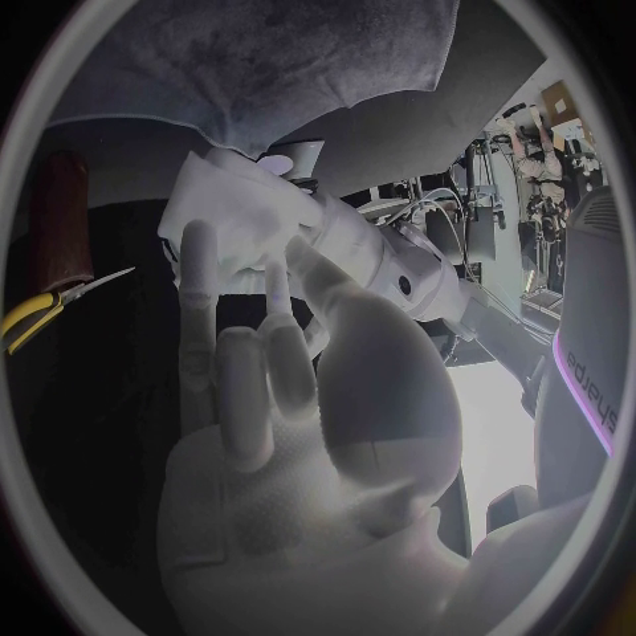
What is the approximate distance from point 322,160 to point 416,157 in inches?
10.37

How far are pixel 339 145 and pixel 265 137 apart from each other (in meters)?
0.156

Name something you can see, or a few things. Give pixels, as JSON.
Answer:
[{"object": "scissors", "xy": [37, 314]}, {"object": "mat", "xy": [292, 68]}]

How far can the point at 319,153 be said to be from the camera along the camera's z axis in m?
0.301

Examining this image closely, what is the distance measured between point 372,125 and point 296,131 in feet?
0.448

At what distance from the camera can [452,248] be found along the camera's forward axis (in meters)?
1.056

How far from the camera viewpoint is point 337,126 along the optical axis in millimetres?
228

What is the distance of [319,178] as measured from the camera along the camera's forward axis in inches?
16.65

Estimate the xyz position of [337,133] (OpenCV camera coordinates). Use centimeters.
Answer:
(4.1, -26.0, 24.6)

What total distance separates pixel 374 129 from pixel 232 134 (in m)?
0.242

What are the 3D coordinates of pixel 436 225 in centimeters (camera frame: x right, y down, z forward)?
(97.5, -58.6, 114.1)

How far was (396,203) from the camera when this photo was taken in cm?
136.2

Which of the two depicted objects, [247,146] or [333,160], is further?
[333,160]

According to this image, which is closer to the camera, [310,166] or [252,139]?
[252,139]

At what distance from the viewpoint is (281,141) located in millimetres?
234

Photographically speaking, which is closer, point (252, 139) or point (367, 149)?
point (252, 139)

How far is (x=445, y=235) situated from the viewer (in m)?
1.087

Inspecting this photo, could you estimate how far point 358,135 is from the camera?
0.857ft
